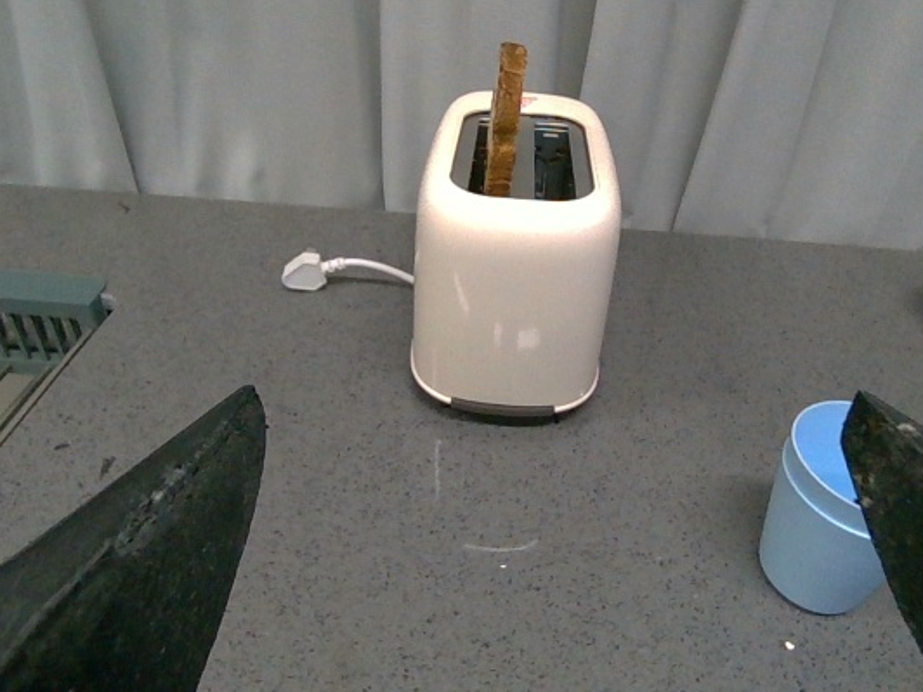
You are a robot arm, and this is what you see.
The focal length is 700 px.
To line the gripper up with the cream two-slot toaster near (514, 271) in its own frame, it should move 1 centimeter right and 14 centimeters down.
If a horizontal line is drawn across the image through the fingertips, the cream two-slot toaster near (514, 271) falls above it.
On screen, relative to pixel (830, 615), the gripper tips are higher.
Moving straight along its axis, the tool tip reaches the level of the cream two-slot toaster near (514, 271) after 29 centimeters.
